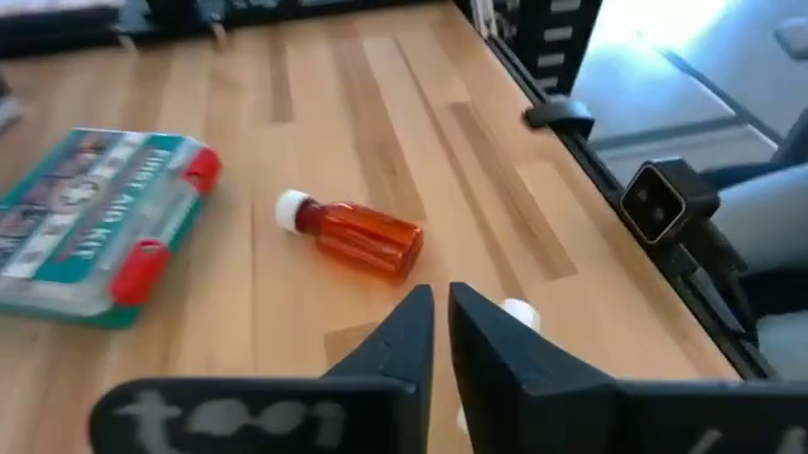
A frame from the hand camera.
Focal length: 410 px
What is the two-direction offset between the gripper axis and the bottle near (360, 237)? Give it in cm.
Left by 4.2 cm; down by 4.4 cm

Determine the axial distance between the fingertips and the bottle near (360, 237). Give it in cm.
Around 16.4 cm

